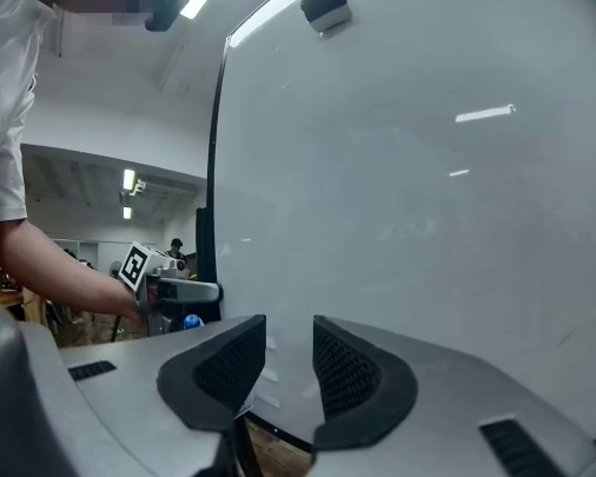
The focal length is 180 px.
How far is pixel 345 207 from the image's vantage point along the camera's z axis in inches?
5.11

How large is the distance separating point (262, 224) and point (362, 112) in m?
0.138

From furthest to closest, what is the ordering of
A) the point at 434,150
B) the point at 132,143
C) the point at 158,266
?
the point at 132,143
the point at 158,266
the point at 434,150

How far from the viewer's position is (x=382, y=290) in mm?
125

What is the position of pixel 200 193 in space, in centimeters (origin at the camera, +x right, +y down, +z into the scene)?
(-206.9, -94.7, 341.8)

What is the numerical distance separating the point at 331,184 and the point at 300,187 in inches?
1.16

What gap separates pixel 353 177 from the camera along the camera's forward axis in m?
0.126

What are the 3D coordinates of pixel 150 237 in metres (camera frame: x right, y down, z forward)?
(-4.229, 0.005, 4.186)

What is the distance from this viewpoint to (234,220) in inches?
8.19

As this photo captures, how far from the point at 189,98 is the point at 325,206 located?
9.771ft

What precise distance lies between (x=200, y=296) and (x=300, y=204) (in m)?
0.176

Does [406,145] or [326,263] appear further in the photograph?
[326,263]

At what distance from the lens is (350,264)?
0.128 metres

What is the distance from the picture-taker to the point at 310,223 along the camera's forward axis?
0.148m

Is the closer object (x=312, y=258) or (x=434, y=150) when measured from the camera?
(x=434, y=150)

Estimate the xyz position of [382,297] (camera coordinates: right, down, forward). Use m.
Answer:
(0.063, 0.044, 0.124)

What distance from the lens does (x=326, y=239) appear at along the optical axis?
0.456 ft

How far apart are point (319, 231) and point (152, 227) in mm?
5928

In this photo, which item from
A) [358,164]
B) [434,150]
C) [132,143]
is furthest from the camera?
[132,143]

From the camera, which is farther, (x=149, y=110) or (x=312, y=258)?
(x=149, y=110)

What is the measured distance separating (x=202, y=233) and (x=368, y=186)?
23.9 cm

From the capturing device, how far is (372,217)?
11.8 cm

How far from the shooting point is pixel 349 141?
127 millimetres
